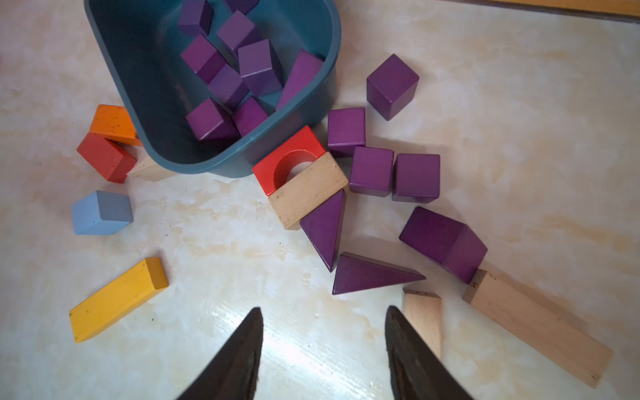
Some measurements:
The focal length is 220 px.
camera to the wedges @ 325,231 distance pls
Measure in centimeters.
It's about 16.4cm away.

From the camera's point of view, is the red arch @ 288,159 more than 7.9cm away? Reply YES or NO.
YES

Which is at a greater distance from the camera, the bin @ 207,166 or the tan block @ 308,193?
The farther one is the tan block.

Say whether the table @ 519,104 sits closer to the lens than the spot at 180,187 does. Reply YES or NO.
YES

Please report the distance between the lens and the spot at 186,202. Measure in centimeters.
It's 22.2cm away.

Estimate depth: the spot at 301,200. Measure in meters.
The depth is 0.171m.

